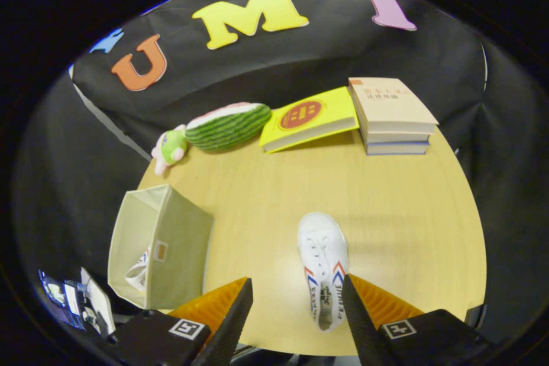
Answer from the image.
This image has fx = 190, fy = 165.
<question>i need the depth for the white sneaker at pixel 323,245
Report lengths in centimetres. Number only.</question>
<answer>31.8</answer>
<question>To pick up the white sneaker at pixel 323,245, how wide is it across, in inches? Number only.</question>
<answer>2.9</answer>
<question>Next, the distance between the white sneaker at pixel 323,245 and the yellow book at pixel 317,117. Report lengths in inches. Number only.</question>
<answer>13.2</answer>
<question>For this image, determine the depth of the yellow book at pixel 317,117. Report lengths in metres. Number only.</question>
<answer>0.413</answer>
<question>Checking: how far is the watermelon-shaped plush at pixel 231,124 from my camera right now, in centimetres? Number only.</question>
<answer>47.0</answer>
